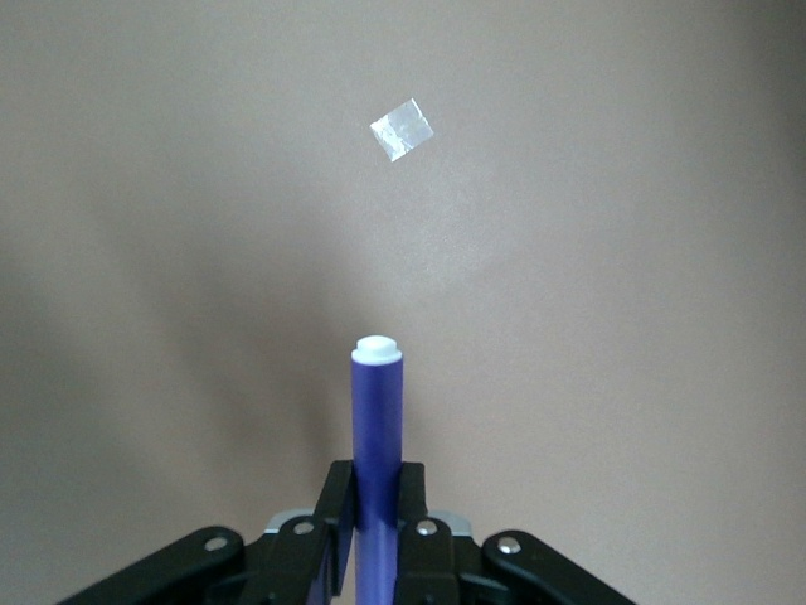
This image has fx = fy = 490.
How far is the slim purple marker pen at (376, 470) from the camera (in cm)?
15.2
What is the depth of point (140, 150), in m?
0.265
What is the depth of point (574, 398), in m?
0.302
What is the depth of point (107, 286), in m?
0.272
